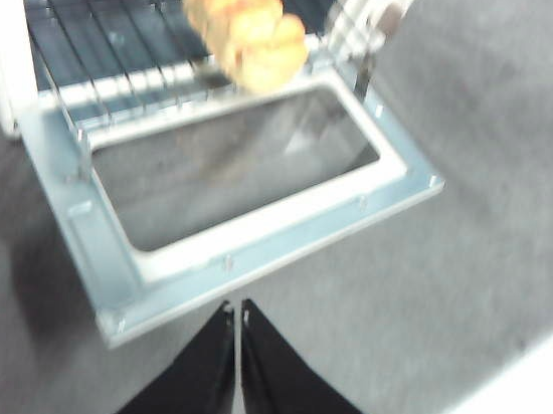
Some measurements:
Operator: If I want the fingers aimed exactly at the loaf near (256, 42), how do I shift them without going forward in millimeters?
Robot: 12 right / 66 up
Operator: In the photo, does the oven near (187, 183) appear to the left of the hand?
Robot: Yes
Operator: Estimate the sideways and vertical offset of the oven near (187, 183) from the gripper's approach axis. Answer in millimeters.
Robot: 41 left / 41 down
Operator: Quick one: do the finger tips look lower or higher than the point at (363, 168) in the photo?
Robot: Lower
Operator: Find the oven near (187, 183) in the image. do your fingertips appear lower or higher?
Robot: Lower
